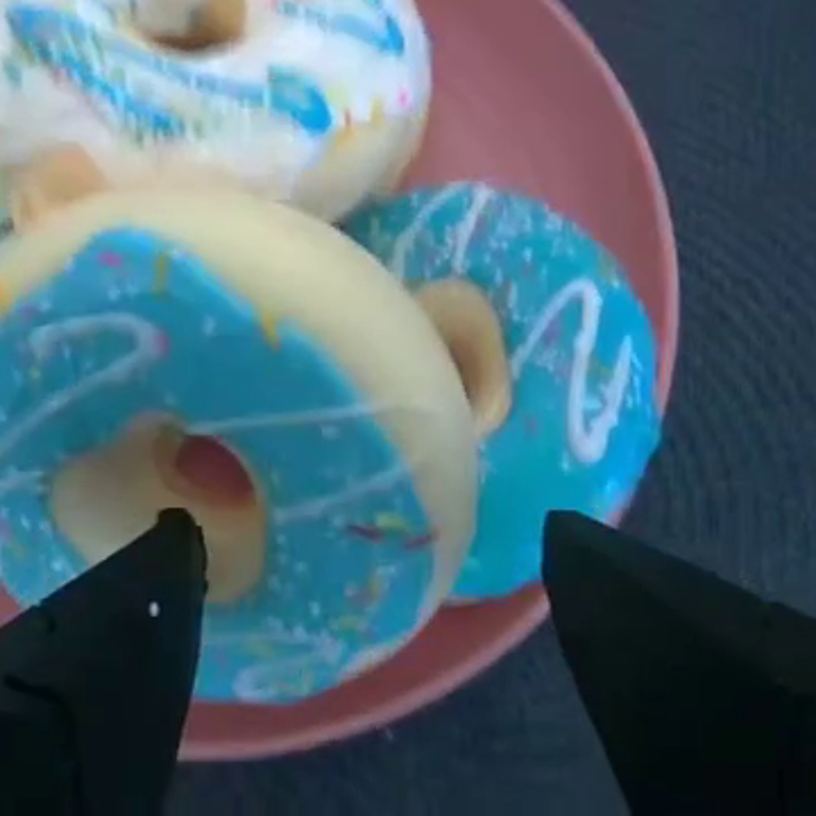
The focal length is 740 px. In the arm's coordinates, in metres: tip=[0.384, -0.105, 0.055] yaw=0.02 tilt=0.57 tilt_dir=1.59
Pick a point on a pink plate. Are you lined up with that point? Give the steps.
Pink plate: at (601, 157)
Going straight down, the gripper lands at: (378, 536)
Gap right in the image ≈ 0.056 m
Gap up in the image ≈ 0.086 m
Image right, in the arm's axes = (cos(yaw), sin(yaw)) = (cos(0.02), sin(0.02)) = (1.000, 0.020)
Image up, in the arm's axes = (-sin(yaw), cos(yaw)) = (-0.020, 1.000)
Move = gap right × image right + gap up × image up = 0.056 × (1.000, 0.020) + 0.086 × (-0.020, 1.000) = (0.054, 0.087) m
Goal = tip + move = (0.384, -0.105) + (0.054, 0.087) = (0.438, -0.018) m
Distance to move = √(0.054² + 0.087²) = 0.102 m
Lined up (within 0.02 m)? 0.102 ≥ 0.02, so no
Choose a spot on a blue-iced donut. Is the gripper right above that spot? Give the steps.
Blue-iced donut: at (202, 454)
Going straight down, the gripper lands at: (378, 536)
Gap right in the image ≈ -0.025 m
Gap up in the image ≈ 0.009 m
Image right, in the arm's axes = (cos(yaw), sin(yaw)) = (cos(0.02), sin(0.02)) = (1.000, 0.020)
Image up, in the arm's axes = (-sin(yaw), cos(yaw)) = (-0.020, 1.000)
Move = gap right × image right + gap up × image up = -0.025 × (1.000, 0.020) + 0.009 × (-0.020, 1.000) = (-0.025, 0.008) m
Goal = tip + move = (0.384, -0.105) + (-0.025, 0.008) = (0.359, -0.097) m
Distance to move = √((-0.025)² + 0.008²) = 0.026 m
Lined up (within 0.02 m)? 0.026 ≥ 0.02, so no
